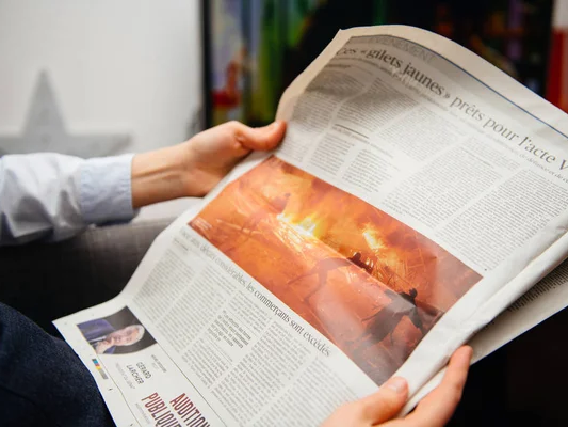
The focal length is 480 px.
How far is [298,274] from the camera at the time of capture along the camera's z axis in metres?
0.42

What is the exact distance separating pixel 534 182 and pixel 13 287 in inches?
20.6

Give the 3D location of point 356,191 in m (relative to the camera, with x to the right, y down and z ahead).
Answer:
(0.07, -0.02, 0.45)

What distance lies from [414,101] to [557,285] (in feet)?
0.69

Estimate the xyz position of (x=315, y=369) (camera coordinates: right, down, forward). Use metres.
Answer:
(0.02, 0.12, 0.36)

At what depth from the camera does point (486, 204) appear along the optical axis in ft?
1.26

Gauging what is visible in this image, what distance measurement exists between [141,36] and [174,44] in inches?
3.2

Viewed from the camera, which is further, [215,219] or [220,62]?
[220,62]

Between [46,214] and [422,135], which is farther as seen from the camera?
[46,214]

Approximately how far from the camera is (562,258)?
0.35 meters

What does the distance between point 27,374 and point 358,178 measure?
312mm

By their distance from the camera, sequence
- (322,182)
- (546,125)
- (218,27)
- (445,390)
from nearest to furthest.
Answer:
(445,390) < (546,125) < (322,182) < (218,27)

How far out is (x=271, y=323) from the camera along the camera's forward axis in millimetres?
403

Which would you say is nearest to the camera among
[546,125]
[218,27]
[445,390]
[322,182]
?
[445,390]

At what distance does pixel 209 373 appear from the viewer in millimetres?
401

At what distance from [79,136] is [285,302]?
0.96 meters

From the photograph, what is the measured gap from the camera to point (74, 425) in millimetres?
345

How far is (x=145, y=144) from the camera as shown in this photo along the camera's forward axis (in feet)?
4.11

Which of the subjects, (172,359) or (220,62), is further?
(220,62)

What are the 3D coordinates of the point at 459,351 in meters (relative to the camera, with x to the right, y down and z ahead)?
(0.12, 0.10, 0.33)

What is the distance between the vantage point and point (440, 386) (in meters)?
0.32

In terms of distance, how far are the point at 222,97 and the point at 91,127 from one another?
33 cm

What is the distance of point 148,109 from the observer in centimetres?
123
